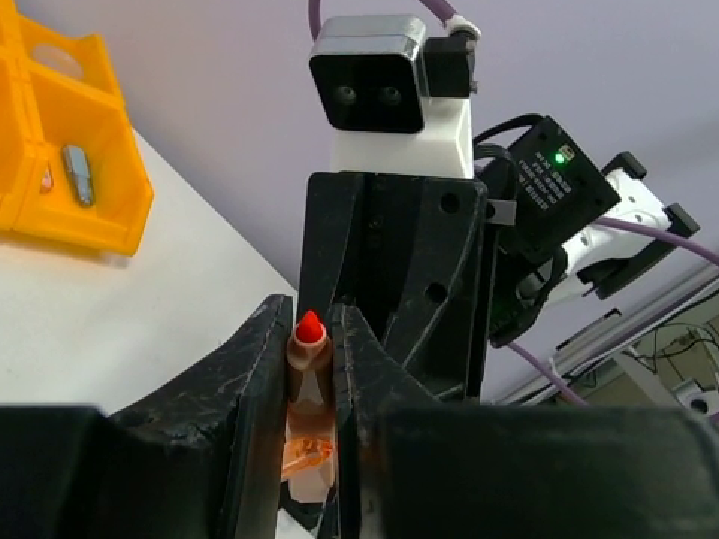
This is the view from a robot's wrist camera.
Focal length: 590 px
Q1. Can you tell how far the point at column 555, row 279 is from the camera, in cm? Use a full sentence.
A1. From the lens, the point at column 555, row 279 is about 36.4 centimeters away.

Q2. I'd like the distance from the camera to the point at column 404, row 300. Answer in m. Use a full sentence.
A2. From the lens, the point at column 404, row 300 is about 0.203 meters away.

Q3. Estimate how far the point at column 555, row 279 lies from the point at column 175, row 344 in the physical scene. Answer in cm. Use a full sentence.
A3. In the real scene, the point at column 175, row 344 and the point at column 555, row 279 are separated by 37.4 centimeters, point to point.

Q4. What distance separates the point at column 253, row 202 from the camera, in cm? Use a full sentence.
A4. In this image, the depth of the point at column 253, row 202 is roughly 83.4 centimeters.

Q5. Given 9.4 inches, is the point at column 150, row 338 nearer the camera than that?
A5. no

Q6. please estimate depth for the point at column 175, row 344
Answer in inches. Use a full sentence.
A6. The point at column 175, row 344 sits 22.6 inches from the camera.

